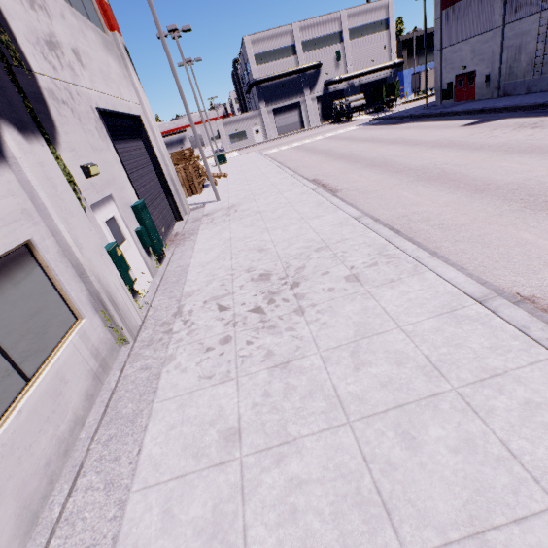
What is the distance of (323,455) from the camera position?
3.11 meters

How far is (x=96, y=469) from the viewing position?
388 centimetres

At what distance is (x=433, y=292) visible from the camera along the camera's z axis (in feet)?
16.5

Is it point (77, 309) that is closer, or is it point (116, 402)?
point (116, 402)

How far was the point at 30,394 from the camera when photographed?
12.6 ft

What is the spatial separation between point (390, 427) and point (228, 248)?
7.38 metres

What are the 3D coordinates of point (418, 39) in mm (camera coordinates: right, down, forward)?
(28851, -46569, 63199)

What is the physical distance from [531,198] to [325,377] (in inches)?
308

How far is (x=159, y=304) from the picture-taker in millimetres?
7699

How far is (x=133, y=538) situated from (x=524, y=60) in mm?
34603

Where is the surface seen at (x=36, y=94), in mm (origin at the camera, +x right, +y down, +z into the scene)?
(-4460, -3361, 6195)

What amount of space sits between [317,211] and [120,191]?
5993 millimetres

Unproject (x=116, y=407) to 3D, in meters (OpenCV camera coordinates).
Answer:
(-2.43, 2.07, 4.81)

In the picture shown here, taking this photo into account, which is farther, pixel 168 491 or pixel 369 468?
pixel 168 491

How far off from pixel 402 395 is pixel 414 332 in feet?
3.77

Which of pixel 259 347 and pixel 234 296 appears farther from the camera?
pixel 234 296

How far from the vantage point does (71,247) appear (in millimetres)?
5392

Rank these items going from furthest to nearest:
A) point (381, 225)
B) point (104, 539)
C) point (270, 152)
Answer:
point (270, 152) → point (381, 225) → point (104, 539)

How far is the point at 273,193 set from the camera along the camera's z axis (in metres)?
15.0

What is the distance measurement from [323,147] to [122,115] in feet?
68.0

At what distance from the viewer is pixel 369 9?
5162 centimetres

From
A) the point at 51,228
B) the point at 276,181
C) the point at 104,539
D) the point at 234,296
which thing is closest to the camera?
the point at 104,539

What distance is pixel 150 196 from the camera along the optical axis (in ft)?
40.5
